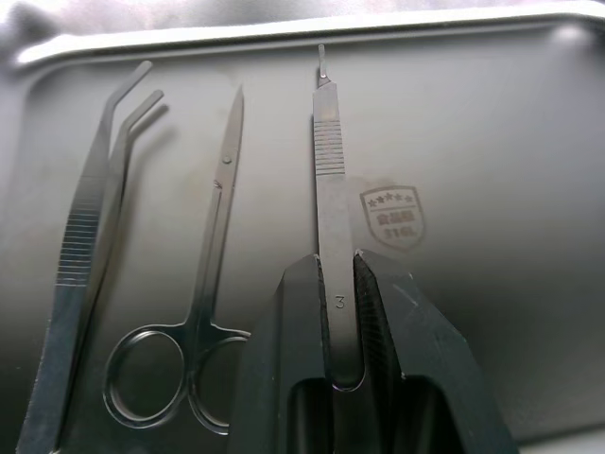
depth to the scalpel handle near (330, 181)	4in
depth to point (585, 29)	7in
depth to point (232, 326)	4in
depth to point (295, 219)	4in
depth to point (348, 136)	5in
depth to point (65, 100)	5in
